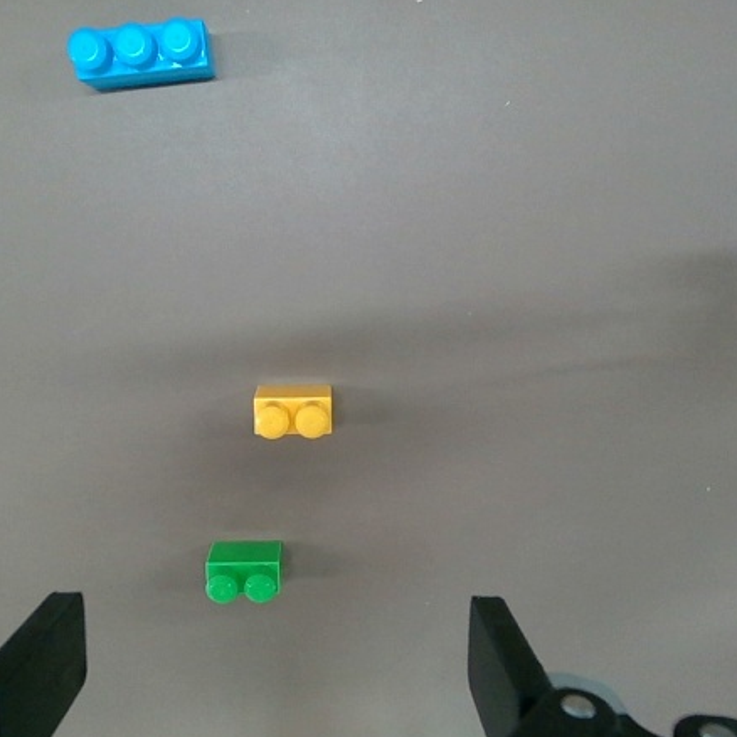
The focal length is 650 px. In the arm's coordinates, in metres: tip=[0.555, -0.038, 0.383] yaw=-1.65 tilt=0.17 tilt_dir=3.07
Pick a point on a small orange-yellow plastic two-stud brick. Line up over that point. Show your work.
Small orange-yellow plastic two-stud brick: at (285, 408)
Spot straight below the gripper: (307, 318)
Offset right in the image: about -0.018 m
Offset up in the image: about -0.063 m
Image right, in the arm's axes = (cos(yaw), sin(yaw)) = (cos(-1.65), sin(-1.65)) = (-0.079, -0.997)
Image up, in the arm's axes = (-sin(yaw), cos(yaw)) = (0.997, -0.079)
Move = offset right * image right + offset up * image up = -0.018 * (-0.079, -0.997) + (-0.063) * (0.997, -0.079) = (-0.061, 0.023) m
Target = tip + move = (0.555, -0.038) + (-0.061, 0.023) = (0.494, -0.015) m
Length of the move = sqrt((-0.061)^2 + 0.023^2) = 0.065 m
Lined up already (within 0.02 m)? 0.065 >= 0.02, so no
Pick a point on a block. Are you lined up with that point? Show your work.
Block: at (169, 53)
Spot straight below the gripper: (307, 318)
Offset right in the image: about -0.090 m
Offset up in the image: about 0.197 m
Image right, in the arm's axes = (cos(yaw), sin(yaw)) = (cos(-1.65), sin(-1.65)) = (-0.079, -0.997)
Image up, in the arm's axes = (-sin(yaw), cos(yaw)) = (0.997, -0.079)
Move = offset right * image right + offset up * image up = -0.090 * (-0.079, -0.997) + 0.197 * (0.997, -0.079) = (0.204, 0.074) m
Target = tip + move = (0.555, -0.038) + (0.204, 0.074) = (0.759, 0.036) m
Length of the move = sqrt(0.204^2 + 0.074^2) = 0.217 m
Lined up (within 0.02 m)? 0.217 >= 0.02, so no
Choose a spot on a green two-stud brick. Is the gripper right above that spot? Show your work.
Green two-stud brick: at (239, 567)
Spot straight below the gripper: (307, 318)
Offset right in the image: about -0.061 m
Offset up in the image: about -0.203 m
Image right, in the arm's axes = (cos(yaw), sin(yaw)) = (cos(-1.65), sin(-1.65)) = (-0.079, -0.997)
Image up, in the arm's axes = (-sin(yaw), cos(yaw)) = (0.997, -0.079)
Move = offset right * image right + offset up * image up = -0.061 * (-0.079, -0.997) + (-0.203) * (0.997, -0.079) = (-0.198, 0.077) m
Target = tip + move = (0.555, -0.038) + (-0.198, 0.077) = (0.357, 0.039) m
Length of the move = sqrt((-0.198)^2 + 0.077^2) = 0.212 m
Lined up (within 0.02 m)? 0.212 >= 0.02, so no
